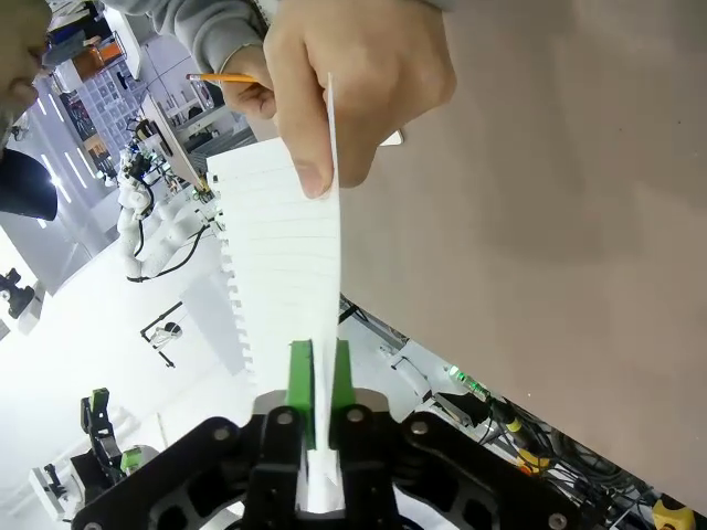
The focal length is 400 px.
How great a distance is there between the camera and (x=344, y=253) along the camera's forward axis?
0.663 metres

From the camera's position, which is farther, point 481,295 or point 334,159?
point 481,295

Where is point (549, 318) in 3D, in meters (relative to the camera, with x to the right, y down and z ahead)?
(0.170, 0.039, 0.320)

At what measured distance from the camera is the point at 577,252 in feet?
0.823

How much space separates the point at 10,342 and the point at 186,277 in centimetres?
170.7

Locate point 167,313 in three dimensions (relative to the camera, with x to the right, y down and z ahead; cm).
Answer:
(-125.6, 26.3, 250.8)

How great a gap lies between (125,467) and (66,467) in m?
0.127

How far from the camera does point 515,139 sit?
23.9 centimetres

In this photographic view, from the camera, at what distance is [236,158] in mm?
189

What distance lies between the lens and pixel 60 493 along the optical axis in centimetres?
35.2

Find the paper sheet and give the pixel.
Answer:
(288,254)

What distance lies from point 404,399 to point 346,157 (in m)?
0.655

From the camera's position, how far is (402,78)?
0.432ft

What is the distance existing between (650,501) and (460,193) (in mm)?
707

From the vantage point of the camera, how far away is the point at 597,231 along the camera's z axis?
0.225 metres

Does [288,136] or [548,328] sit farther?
[548,328]

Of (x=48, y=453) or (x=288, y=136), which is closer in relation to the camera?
(x=288, y=136)

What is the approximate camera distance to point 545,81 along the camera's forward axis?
0.626 ft
